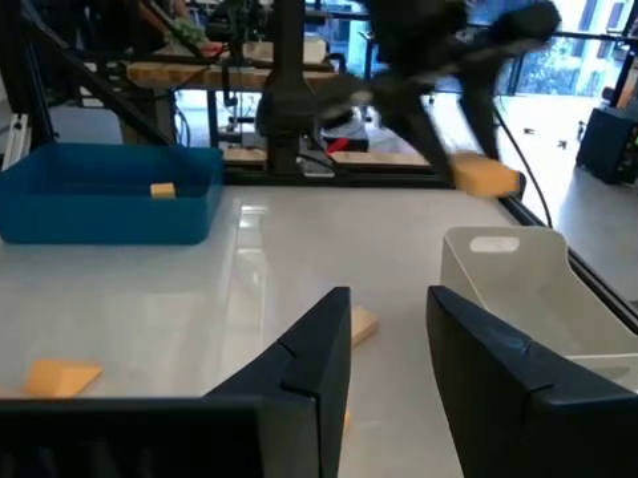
Would you say pixel (64, 226) sits under 0.4 m away from the camera? No
Compare the depth of pixel (281, 37) and pixel (628, 35); which is closer to the camera? pixel (281, 37)
Can you see whether pixel (562, 67) or pixel (410, 406) is farther from the camera? pixel (562, 67)
